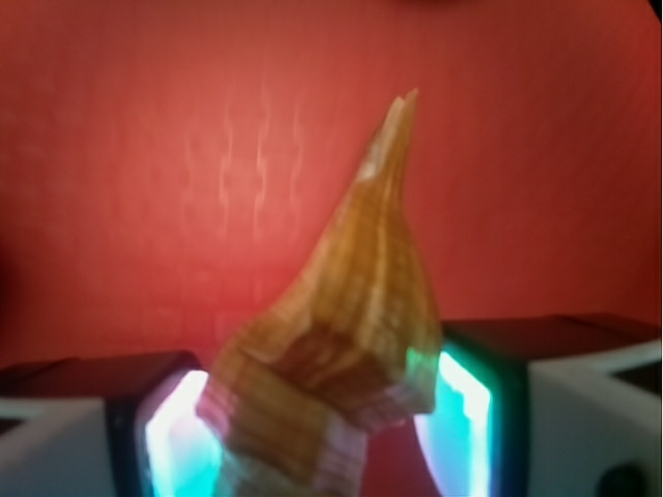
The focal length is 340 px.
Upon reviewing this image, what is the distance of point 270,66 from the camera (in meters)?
0.089

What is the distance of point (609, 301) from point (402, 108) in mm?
84

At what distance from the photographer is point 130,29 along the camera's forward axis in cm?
8.6

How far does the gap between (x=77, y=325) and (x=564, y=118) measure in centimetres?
14.7

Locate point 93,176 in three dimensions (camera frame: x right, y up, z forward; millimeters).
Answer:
(-56, 19, 83)

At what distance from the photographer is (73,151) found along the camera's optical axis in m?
0.083

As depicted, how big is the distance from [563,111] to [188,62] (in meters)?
0.109

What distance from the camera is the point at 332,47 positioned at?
9.1 centimetres

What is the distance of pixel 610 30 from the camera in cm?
10.2

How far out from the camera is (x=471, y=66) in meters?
0.095

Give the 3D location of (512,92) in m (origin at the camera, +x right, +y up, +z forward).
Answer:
(0.058, 0.047, 0.096)

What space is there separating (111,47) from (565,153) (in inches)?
5.18

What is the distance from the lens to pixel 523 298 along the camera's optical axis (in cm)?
9.2

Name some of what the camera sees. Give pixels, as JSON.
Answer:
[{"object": "shell", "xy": [338, 352]}]

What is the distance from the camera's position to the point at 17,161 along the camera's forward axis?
3.20 inches
